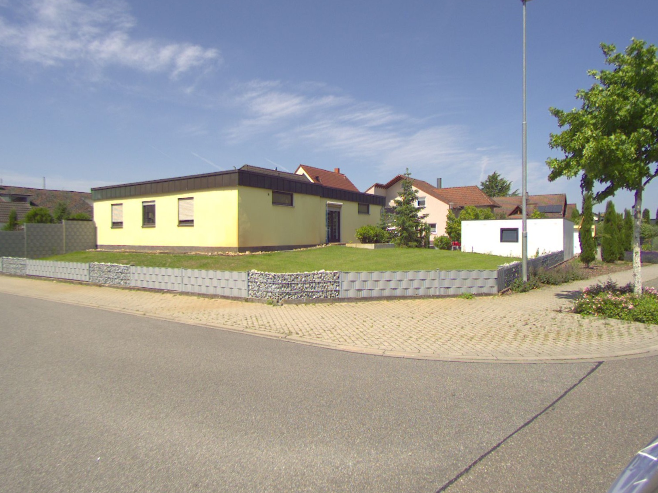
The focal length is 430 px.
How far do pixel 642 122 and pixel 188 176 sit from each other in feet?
55.6

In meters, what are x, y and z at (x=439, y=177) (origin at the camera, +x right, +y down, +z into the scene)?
(15.71, -9.54, 62.68)

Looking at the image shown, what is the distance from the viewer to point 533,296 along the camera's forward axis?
10821mm

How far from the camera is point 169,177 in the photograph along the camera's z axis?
20.7 metres

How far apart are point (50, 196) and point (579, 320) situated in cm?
5831

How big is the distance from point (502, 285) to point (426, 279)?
2.24 meters

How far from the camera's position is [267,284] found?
10.2m

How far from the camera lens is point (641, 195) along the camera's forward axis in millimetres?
9621

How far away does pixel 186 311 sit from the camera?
944 centimetres

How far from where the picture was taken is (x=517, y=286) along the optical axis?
1208 cm

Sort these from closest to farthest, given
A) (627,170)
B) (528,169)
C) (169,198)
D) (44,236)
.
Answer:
(627,170), (528,169), (169,198), (44,236)

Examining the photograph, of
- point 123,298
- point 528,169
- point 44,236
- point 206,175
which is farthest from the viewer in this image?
point 44,236

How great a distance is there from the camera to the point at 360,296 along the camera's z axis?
1031cm

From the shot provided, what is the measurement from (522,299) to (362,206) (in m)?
19.3

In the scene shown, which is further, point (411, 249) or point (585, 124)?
point (411, 249)

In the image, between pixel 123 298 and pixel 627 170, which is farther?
pixel 123 298

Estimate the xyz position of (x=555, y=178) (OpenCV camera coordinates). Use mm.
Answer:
(5347, -1562, 10521)

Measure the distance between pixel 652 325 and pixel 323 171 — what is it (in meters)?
46.8

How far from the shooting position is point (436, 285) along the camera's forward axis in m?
10.8

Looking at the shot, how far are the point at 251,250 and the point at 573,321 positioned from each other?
1363 cm

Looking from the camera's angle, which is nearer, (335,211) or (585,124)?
(585,124)

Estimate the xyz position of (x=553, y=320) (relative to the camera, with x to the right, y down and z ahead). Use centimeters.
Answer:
(414, 132, 826)

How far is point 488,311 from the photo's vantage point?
910 centimetres
